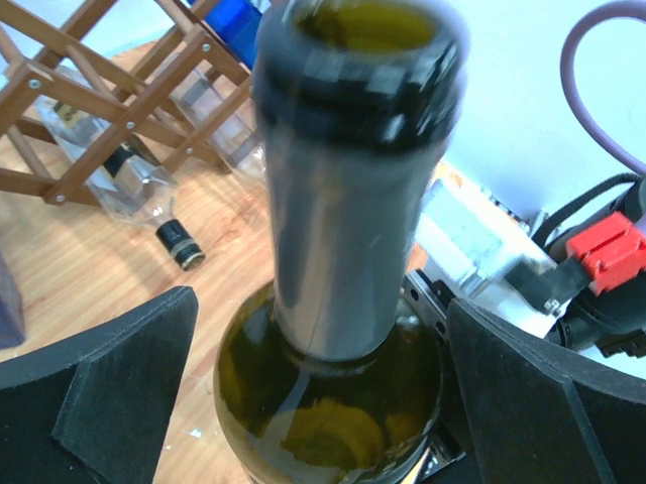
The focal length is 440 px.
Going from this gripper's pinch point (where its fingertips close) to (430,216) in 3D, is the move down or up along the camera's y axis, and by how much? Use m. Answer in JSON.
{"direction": "up", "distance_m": 0.029}

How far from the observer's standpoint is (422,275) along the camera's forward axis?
0.694 feet

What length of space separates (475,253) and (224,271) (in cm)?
43.9

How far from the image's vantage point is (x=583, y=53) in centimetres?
66.7

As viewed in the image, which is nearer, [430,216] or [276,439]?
[276,439]

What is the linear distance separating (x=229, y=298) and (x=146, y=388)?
1.407 feet

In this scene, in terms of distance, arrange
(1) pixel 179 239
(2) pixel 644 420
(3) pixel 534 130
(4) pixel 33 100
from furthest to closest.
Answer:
(3) pixel 534 130
(1) pixel 179 239
(4) pixel 33 100
(2) pixel 644 420

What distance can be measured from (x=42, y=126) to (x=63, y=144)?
0.132 feet

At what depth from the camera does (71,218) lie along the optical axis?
0.517 meters

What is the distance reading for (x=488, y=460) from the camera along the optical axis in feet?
0.360

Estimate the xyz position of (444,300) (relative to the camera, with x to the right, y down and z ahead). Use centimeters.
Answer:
(5.6, 2.7, 20.1)

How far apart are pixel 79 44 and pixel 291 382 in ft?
1.545

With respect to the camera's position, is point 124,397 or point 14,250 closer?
point 124,397

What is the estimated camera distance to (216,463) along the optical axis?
0.435 meters

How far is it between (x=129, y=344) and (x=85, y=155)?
15.09 inches

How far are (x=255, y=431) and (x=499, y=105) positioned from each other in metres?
0.793

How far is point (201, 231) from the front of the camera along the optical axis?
22.37 inches

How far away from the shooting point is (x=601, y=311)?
0.666 ft

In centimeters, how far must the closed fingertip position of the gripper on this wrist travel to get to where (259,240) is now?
45.1

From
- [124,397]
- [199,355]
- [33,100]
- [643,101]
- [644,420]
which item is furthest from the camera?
[643,101]

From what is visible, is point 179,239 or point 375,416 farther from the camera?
point 179,239

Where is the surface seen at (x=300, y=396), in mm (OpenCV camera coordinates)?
(-7, 45, 125)

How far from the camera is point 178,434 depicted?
0.437 metres

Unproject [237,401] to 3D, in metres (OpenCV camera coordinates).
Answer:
(-0.026, 0.048, 0.131)

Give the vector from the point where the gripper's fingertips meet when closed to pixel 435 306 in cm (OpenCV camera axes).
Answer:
(5.3, 0.9, 5.0)

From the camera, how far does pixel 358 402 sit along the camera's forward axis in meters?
0.129

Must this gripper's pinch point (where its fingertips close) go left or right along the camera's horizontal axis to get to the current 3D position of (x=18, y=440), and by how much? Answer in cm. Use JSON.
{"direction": "left", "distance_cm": 4.5}
